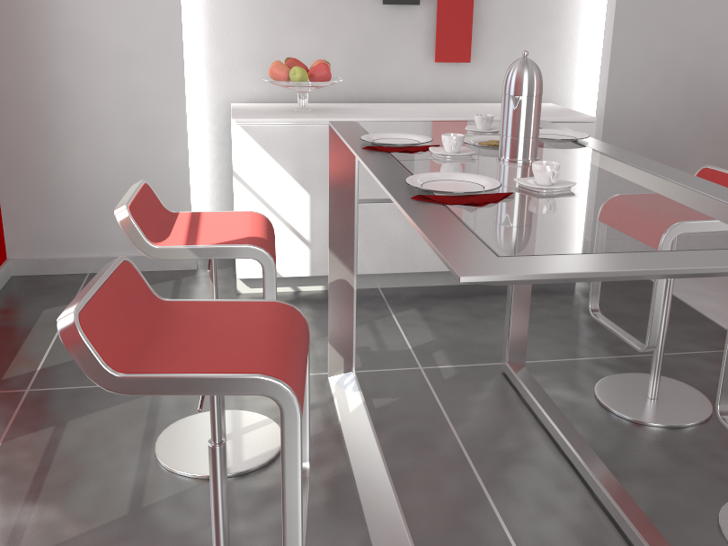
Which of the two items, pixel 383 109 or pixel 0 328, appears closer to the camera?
pixel 0 328

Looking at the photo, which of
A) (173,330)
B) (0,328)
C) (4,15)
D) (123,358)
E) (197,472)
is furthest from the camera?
(4,15)

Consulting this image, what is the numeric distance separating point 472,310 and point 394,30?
5.33 ft

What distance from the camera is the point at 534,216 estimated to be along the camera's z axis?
61.2 inches

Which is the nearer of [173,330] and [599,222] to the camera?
[599,222]

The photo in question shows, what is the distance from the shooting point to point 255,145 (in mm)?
3736

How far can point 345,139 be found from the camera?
94.9 inches

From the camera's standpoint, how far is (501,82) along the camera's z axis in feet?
14.8

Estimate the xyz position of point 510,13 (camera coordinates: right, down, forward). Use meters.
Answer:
(0.81, -1.45, 4.40)

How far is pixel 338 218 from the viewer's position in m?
2.88

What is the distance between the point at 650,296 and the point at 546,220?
2769mm

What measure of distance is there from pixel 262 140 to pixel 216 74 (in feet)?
2.48

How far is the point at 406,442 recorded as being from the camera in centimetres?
267

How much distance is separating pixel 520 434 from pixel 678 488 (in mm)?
525

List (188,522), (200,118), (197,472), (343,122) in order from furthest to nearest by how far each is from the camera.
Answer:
(200,118), (343,122), (197,472), (188,522)

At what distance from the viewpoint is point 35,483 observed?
2.42m

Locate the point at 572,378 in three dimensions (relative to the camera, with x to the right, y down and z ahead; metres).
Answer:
(0.82, 0.42, 3.15)

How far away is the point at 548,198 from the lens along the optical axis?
1702mm

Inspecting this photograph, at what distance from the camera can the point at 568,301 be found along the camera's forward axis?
3974 mm

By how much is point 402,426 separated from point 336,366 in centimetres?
42

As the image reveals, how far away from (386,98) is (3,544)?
3.06 meters

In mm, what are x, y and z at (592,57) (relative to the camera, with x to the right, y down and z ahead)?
(1318, -1246, 4554)

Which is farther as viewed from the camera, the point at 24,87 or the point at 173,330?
the point at 24,87
